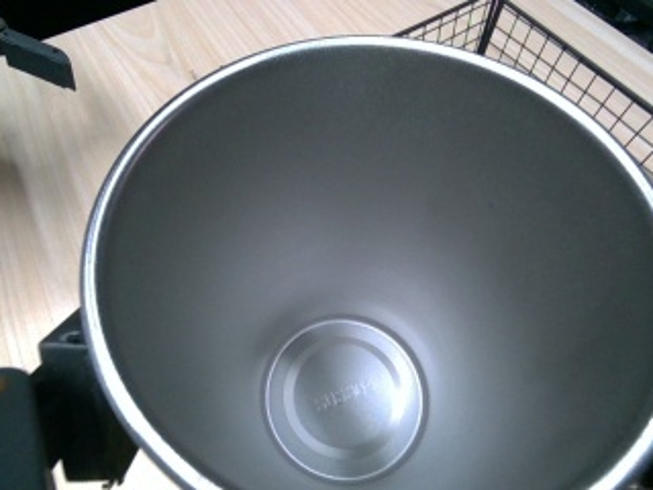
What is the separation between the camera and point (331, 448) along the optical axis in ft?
0.370

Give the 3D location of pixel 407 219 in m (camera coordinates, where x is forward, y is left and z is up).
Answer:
(0.104, -0.019, 0.006)

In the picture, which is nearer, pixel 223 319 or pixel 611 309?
pixel 611 309

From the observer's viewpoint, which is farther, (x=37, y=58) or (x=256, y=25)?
(x=256, y=25)

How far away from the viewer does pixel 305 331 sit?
0.429ft

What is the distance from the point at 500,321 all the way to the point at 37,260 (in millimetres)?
291

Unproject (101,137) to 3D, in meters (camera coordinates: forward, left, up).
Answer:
(0.331, 0.172, 0.082)

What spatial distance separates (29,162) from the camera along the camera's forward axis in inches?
12.56

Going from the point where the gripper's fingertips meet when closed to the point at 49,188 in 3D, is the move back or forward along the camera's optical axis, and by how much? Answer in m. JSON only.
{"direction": "forward", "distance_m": 0.195}

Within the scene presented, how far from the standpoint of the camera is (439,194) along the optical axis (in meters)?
0.097

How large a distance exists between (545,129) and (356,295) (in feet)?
0.222

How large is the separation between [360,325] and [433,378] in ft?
0.085

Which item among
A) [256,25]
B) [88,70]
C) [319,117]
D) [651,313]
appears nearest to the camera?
[651,313]

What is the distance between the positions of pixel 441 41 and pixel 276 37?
0.143m

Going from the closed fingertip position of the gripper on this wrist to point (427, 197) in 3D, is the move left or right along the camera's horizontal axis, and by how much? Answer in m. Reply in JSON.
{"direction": "right", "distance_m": 0.017}

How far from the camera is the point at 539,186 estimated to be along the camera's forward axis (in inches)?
3.28

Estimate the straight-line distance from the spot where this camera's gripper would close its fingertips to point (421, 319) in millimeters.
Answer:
26

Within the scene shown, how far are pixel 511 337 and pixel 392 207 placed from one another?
0.038m

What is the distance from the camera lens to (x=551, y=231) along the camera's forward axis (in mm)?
84

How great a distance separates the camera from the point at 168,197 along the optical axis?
0.262 feet

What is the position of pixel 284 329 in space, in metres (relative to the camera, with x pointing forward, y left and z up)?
(0.125, 0.012, -0.024)

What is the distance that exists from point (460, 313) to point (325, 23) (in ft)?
1.187

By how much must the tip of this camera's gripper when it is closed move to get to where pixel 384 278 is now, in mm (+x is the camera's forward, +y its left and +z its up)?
(9, -11, -3)

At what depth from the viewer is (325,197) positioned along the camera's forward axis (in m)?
0.102

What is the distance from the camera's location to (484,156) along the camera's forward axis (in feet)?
0.289

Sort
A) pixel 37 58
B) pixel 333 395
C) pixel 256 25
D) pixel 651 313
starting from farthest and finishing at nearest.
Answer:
1. pixel 256 25
2. pixel 37 58
3. pixel 333 395
4. pixel 651 313

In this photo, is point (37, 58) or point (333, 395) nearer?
point (333, 395)
